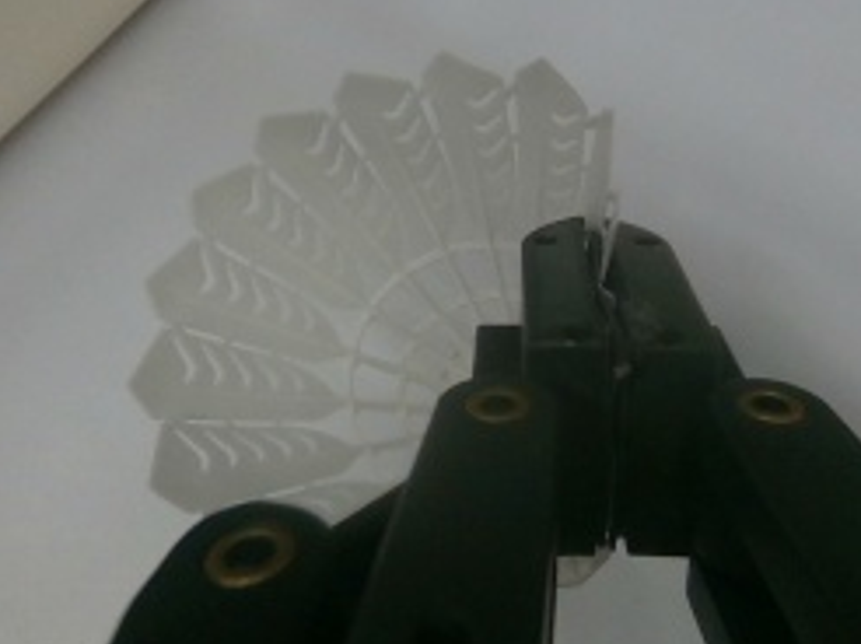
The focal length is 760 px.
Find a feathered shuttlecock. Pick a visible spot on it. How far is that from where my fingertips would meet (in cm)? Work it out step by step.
Where the fingertips would meet: at (573, 288), depth: about 11.2 cm
Feathered shuttlecock: at (337, 281), depth: about 17.8 cm
Forward = object depth - fingertip depth = 17.8 - 11.2 = 6.6 cm
Right of the fingertips: about -5.0 cm
Down from the fingertips: about 0.2 cm
Distance = sqrt(forward^2 + right^2 + down^2) = sqrt(6.6^2 + (-5.0)^2 + 0.2^2) = 8.3 cm
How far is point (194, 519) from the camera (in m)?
0.167
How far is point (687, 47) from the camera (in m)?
0.213
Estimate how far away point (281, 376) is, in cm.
17.2
